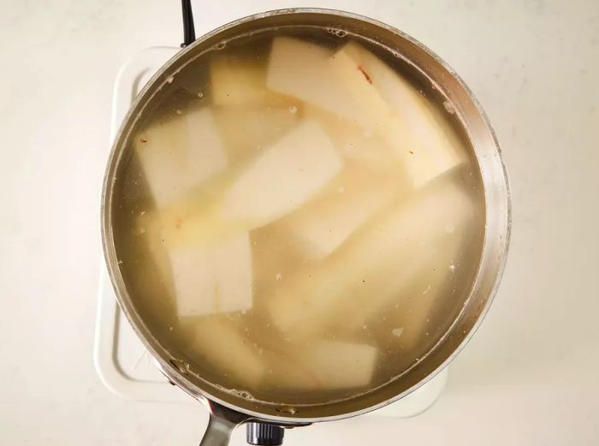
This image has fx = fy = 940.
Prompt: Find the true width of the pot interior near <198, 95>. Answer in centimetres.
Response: 24.0

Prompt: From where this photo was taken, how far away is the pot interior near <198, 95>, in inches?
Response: 22.4

